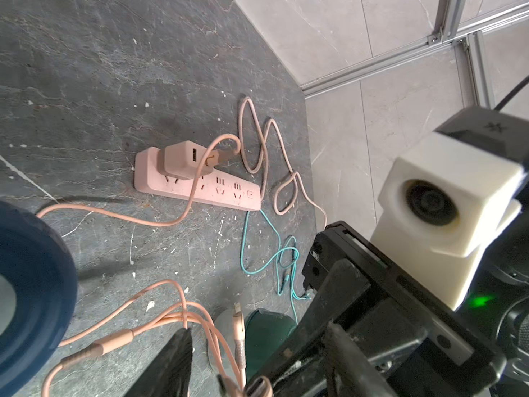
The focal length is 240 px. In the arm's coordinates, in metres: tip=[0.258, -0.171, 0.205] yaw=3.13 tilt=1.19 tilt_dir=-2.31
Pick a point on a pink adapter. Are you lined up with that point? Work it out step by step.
Pink adapter: pixel (183, 159)
Going straight down, the gripper lands at: (52, 314)
Offset right in the picture ≈ 0.054 m
Offset up in the picture ≈ 0.130 m
Picture right, in the arm's axes = (cos(yaw), sin(yaw)) = (cos(3.13), sin(3.13)) = (-1.000, 0.012)
Picture up, in the arm's axes = (-sin(yaw), cos(yaw)) = (-0.012, -1.000)
Move = offset right × picture right + offset up × picture up = 0.054 × (-1.000, 0.012) + 0.130 × (-0.012, -1.000) = (-0.056, -0.129) m
Target = tip + move = (0.258, -0.171) + (-0.056, -0.129) = (0.202, -0.300) m
Distance to move = √((-0.056)² + (-0.129)²) = 0.141 m
Lined up (within 0.02 m)? 0.141 ≥ 0.02, so no
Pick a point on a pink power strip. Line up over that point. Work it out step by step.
Pink power strip: pixel (224, 190)
Going straight down, the gripper lands at: (52, 314)
Offset right in the picture ≈ 0.165 m
Offset up in the picture ≈ 0.144 m
Picture right, in the arm's axes = (cos(yaw), sin(yaw)) = (cos(3.13), sin(3.13)) = (-1.000, 0.012)
Picture up, in the arm's axes = (-sin(yaw), cos(yaw)) = (-0.012, -1.000)
Move = offset right × picture right + offset up × picture up = 0.165 × (-1.000, 0.012) + 0.144 × (-0.012, -1.000) = (-0.167, -0.142) m
Target = tip + move = (0.258, -0.171) + (-0.167, -0.142) = (0.091, -0.313) m
Distance to move = √((-0.167)² + (-0.142)²) = 0.219 m
Lined up before the move (within 0.02 m)? 0.219 ≥ 0.02, so no
